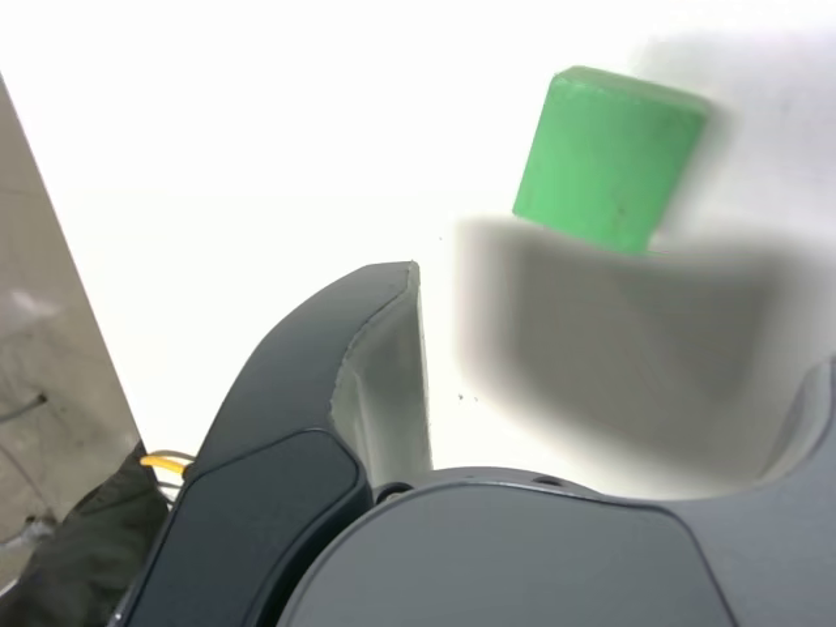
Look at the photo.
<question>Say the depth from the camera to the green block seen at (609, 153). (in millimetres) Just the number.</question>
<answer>140</answer>
